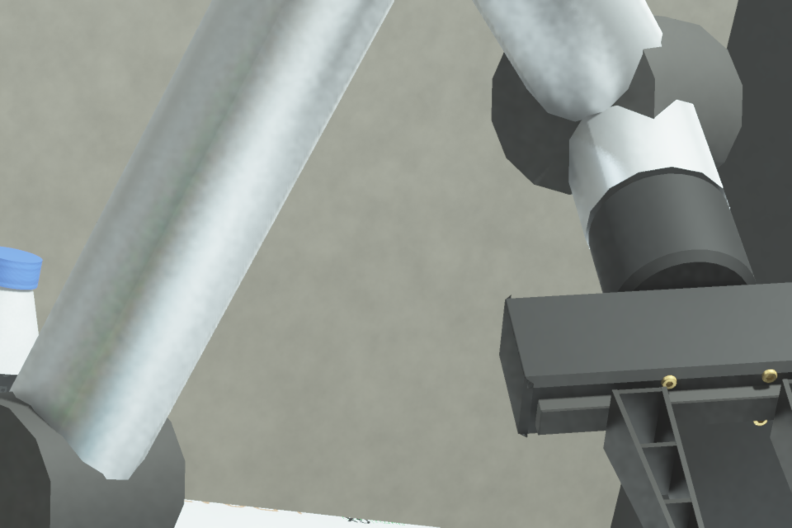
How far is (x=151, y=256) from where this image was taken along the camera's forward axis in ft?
2.753

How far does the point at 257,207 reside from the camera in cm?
83.9

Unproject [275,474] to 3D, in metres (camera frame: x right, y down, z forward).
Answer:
(-0.181, 0.316, 3.773)

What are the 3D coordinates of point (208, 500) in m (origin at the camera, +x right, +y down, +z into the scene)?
(-0.279, 0.351, 3.744)

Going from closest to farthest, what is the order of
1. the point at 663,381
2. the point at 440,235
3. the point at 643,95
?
1. the point at 663,381
2. the point at 643,95
3. the point at 440,235

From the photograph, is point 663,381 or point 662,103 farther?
point 662,103

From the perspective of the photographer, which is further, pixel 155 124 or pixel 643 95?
pixel 643 95

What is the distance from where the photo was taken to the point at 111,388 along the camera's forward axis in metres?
0.856

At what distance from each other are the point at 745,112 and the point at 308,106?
56.6cm

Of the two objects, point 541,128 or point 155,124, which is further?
point 541,128

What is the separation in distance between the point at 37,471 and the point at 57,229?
8.981ft

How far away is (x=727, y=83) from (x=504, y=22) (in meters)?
0.118

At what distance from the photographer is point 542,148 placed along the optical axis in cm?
92.8

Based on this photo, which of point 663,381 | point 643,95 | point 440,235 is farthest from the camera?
point 440,235

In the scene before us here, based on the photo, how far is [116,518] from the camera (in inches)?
34.66

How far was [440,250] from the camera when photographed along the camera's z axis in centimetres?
378.2

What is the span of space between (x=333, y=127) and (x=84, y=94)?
1.235 feet

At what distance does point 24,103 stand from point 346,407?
2.246ft

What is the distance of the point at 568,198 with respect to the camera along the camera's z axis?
151.07 inches

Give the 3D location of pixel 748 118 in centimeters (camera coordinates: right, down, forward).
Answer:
(18.8, -7.8, 134.3)

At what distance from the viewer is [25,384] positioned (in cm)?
87.1

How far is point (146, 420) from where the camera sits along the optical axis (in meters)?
0.869

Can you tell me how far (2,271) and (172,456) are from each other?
0.290m
